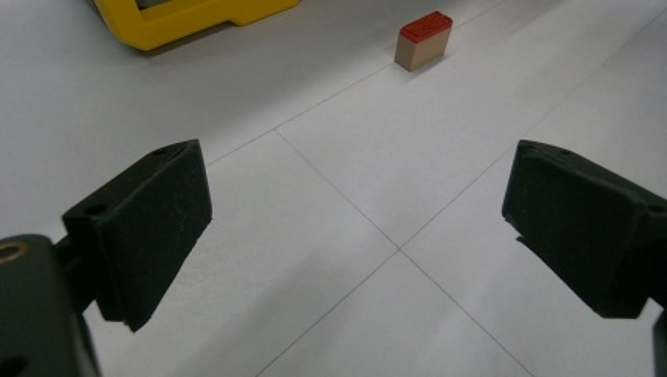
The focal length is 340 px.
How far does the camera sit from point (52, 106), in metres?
Approximately 0.187 metres.
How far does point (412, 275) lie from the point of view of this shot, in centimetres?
Approximately 14.3 centimetres.
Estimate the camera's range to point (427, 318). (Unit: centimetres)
About 13.3 centimetres.
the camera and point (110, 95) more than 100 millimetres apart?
Yes.
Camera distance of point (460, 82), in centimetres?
21.9 centimetres from the camera.
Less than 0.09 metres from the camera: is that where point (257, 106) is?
No.
